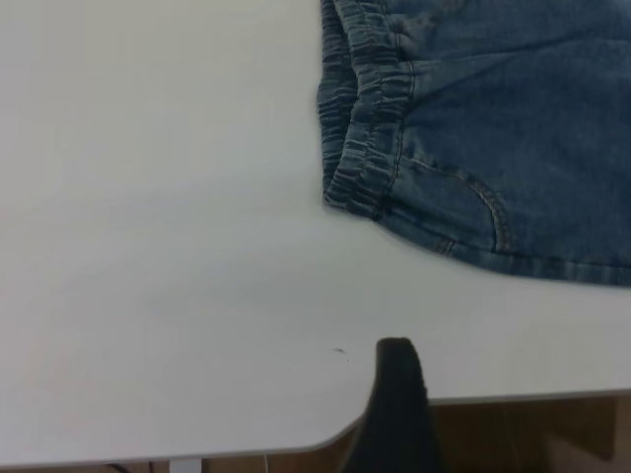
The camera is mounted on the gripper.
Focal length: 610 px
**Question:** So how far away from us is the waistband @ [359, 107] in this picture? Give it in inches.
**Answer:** 18in

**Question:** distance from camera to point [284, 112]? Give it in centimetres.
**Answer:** 49cm

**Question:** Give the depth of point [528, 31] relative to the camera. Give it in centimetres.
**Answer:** 48cm

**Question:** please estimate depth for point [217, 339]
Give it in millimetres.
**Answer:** 433mm

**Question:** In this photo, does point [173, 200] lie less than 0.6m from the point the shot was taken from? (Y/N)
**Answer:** Y

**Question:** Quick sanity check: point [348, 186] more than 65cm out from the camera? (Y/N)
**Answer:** N

